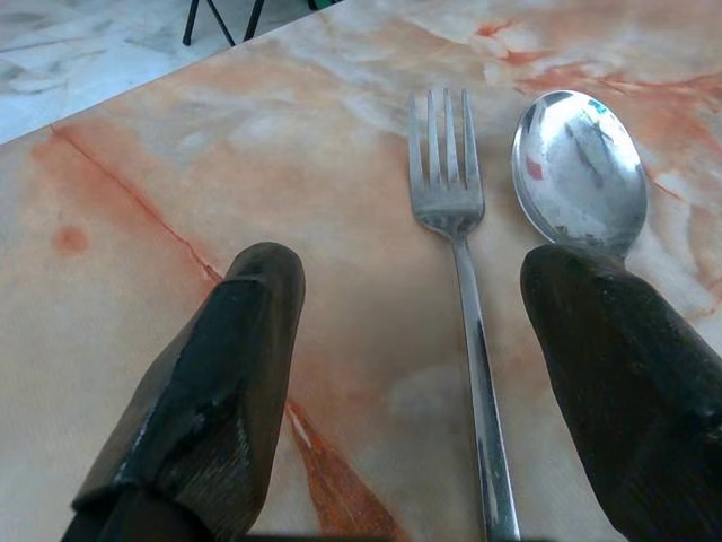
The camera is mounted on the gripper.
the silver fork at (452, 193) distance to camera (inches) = 5.7
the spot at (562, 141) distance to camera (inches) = 5.2
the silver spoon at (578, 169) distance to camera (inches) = 5.1
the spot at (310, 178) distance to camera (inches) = 6.1
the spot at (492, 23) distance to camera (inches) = 7.9
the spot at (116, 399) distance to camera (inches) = 4.5
